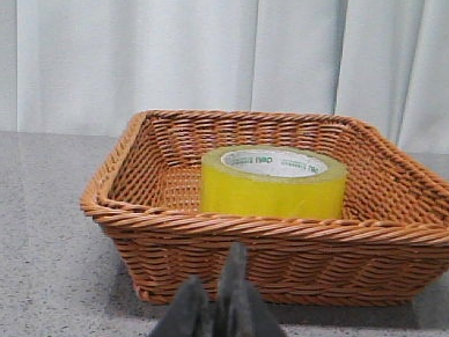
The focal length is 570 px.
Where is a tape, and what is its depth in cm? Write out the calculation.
Location: (263, 181)
Edges: (202, 177), (345, 185)
Apparent span = √((345 - 202)² + (185 - 177)²) = 143 px
Physical span ≈ 10.5 cm
Depth = focal length · physical span / apparent span = 570 · 10.5 / 143 = 41.9 cm
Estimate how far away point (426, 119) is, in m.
0.80
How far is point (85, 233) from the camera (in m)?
0.45
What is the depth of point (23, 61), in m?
0.75
